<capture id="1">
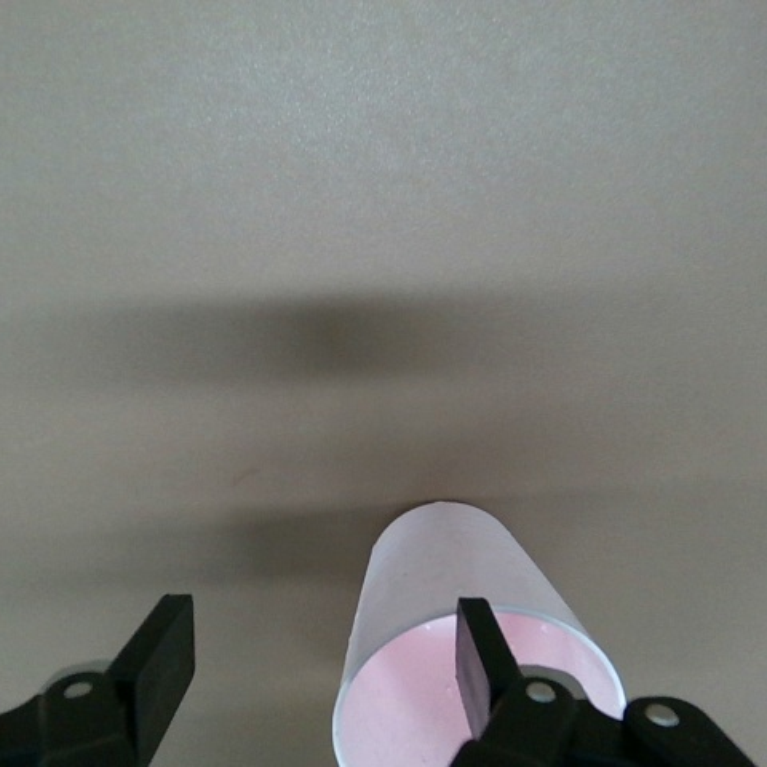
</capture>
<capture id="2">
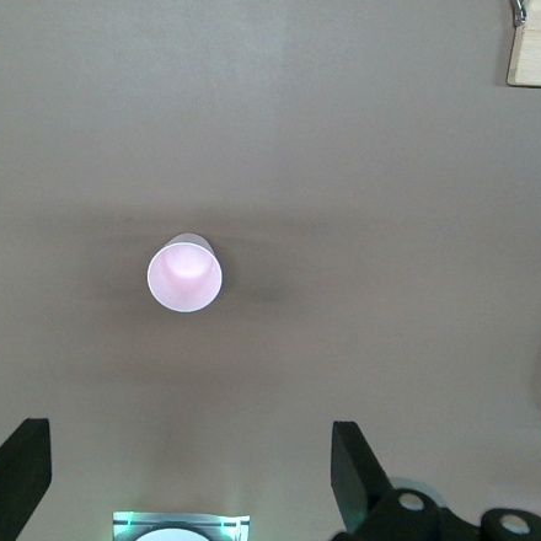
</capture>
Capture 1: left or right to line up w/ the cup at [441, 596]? Right.
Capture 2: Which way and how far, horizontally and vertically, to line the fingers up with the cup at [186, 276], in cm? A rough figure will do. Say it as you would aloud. Left by three centimetres and up by zero centimetres.
